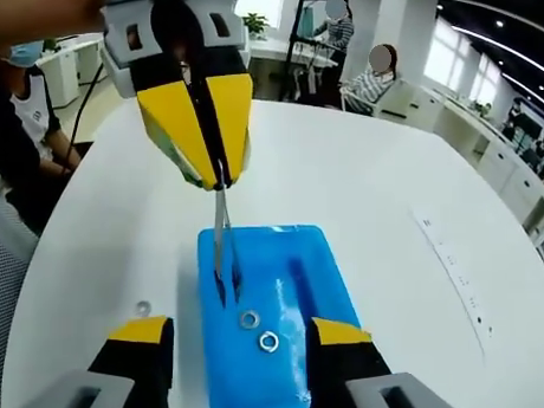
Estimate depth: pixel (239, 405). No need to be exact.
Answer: About 15 cm from the camera.
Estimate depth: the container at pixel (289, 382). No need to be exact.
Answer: About 18 cm from the camera.
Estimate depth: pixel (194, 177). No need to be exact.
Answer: About 9 cm from the camera.
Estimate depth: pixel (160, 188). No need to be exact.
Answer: About 33 cm from the camera.
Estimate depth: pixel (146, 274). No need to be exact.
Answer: About 23 cm from the camera.
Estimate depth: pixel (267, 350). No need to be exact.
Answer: About 19 cm from the camera.
